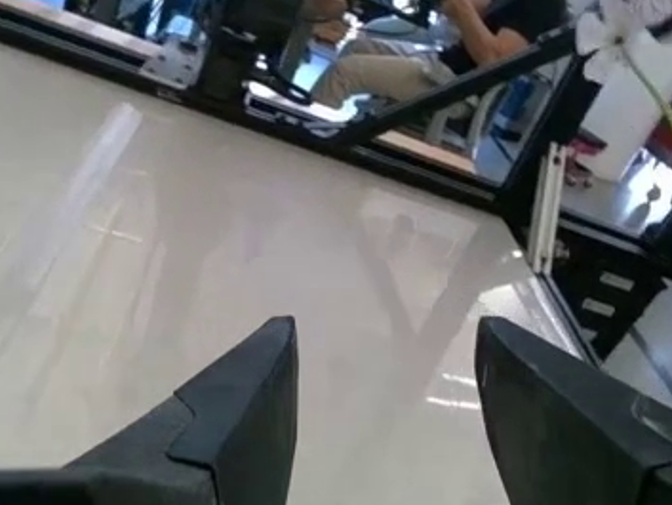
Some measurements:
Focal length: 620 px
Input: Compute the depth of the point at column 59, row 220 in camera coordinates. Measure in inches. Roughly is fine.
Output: about 16 inches
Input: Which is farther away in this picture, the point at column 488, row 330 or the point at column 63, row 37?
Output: the point at column 63, row 37
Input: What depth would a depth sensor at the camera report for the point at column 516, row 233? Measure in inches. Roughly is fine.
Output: about 28 inches
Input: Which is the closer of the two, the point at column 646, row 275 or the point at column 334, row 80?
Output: the point at column 646, row 275
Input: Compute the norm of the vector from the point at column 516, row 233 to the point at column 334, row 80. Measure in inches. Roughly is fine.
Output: about 63 inches
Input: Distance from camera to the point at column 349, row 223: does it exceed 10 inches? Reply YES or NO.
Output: YES
